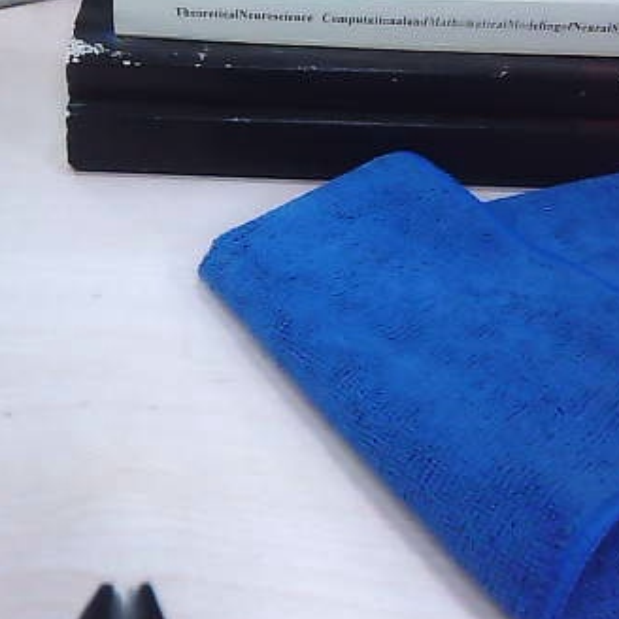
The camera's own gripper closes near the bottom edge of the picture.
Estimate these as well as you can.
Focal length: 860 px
Quick check: fingertips to the blue rag at pixel 531,380, along the approach axis, how far, in centimetres? No need to be exact. Use a full sentence. -> Along where the gripper points, the separation between its tips and the blue rag at pixel 531,380 is 15 cm.
Is the blue rag at pixel 531,380 on the gripper's right or left side? Use a full sentence. -> From the hand's current position, the blue rag at pixel 531,380 is to the right.
